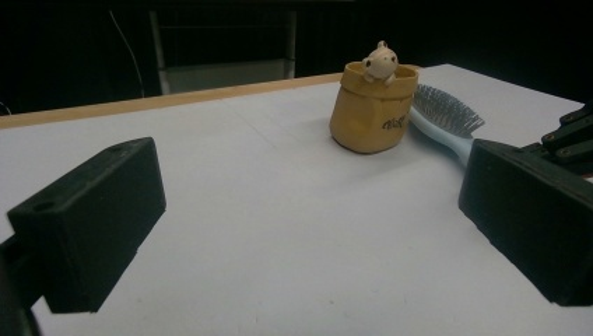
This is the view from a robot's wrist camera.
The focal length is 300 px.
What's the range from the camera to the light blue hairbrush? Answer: 34 centimetres
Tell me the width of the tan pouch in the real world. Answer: 7 centimetres
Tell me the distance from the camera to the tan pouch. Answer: 29 centimetres
